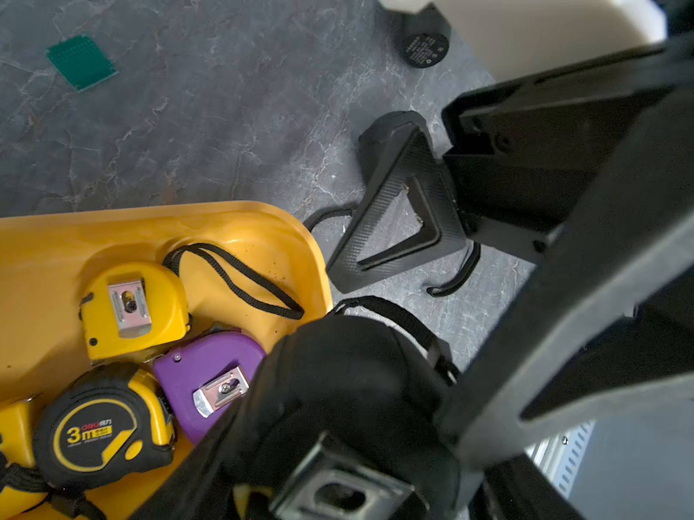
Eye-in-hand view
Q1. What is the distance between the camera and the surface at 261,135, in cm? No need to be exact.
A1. around 25 centimeters

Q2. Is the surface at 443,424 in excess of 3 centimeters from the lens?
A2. yep

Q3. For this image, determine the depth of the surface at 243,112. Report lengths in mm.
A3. around 244 millimeters

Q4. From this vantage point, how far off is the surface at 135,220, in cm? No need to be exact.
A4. around 17 centimeters

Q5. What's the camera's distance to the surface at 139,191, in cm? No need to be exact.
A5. around 21 centimeters

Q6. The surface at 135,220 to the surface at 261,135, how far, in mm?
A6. around 124 millimeters

